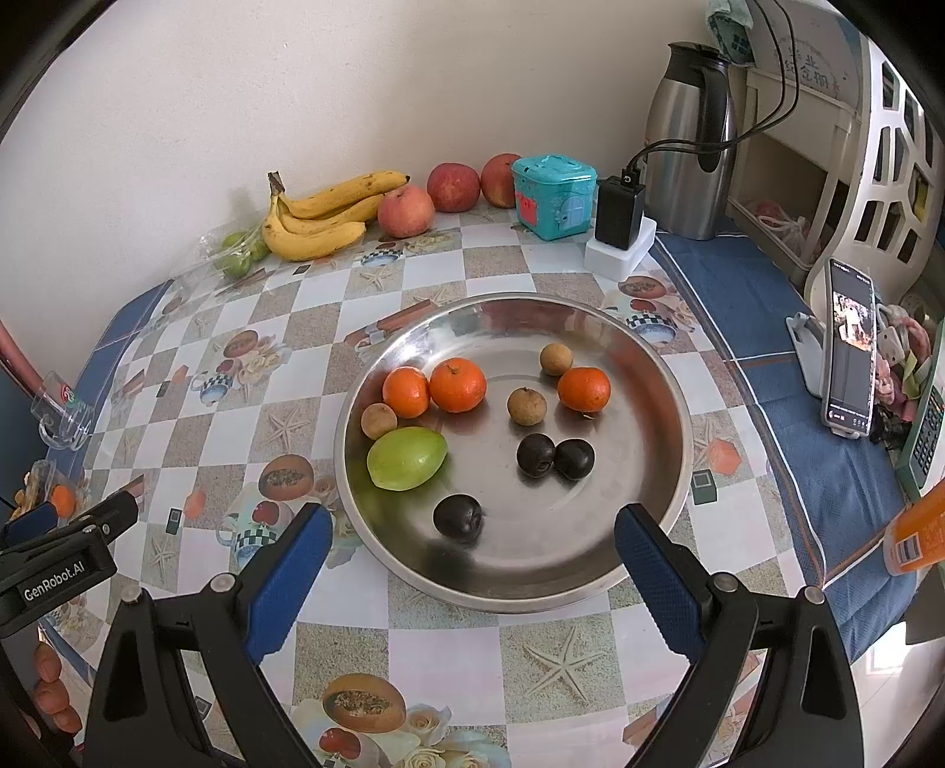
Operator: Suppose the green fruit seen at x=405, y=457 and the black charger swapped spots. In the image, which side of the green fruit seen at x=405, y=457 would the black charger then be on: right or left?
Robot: left
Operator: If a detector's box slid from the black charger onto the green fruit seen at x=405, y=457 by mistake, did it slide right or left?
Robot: left
